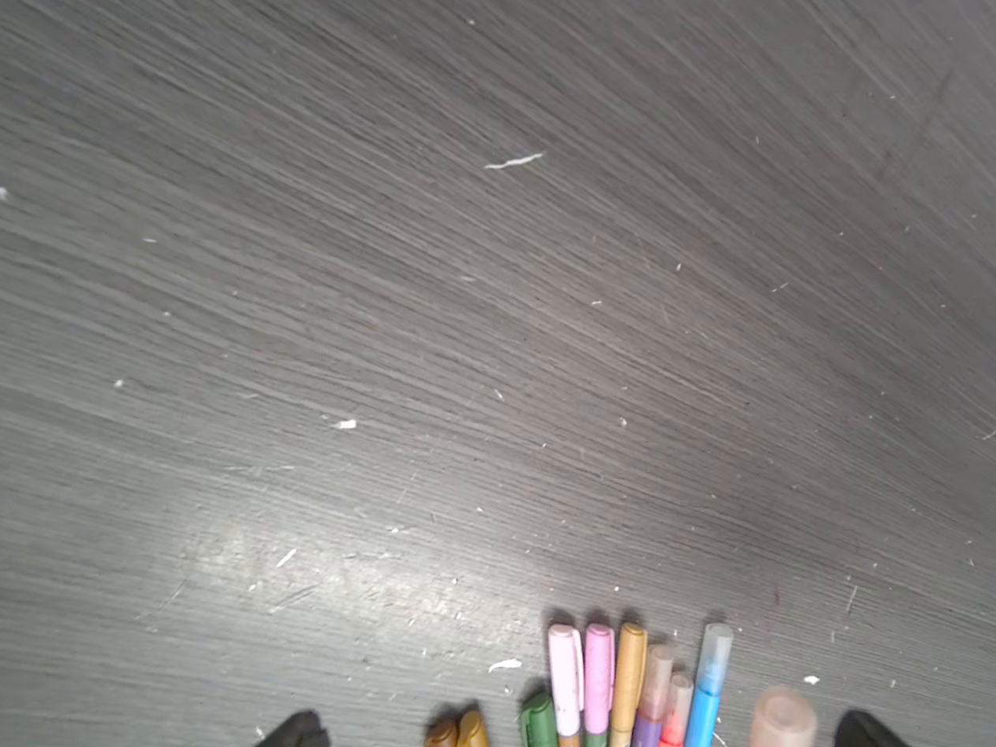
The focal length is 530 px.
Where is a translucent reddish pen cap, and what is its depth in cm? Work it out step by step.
Position in the image: (682, 686)
Edges: (672, 744), (683, 675)
Apparent size = sqrt((683 - 672)**2 + (744 - 675)**2) = 70 px
True size ~ 3.8 cm
Depth = focal length * true size / apparent size = 530 * 3.8 / 70 = 28.8 cm
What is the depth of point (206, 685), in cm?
21.6
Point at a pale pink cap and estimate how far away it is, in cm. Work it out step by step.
Position in the image: (567, 673)
Edges: (564, 624), (571, 735)
Apparent size = sqrt((571 - 564)**2 + (735 - 624)**2) = 111 px
True size ~ 5.9 cm
Depth = focal length * true size / apparent size = 530 * 5.9 / 111 = 28.2 cm
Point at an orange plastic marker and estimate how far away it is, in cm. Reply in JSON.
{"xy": [782, 738], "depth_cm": 14.8}
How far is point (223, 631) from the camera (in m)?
0.213
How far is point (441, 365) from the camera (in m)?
0.216
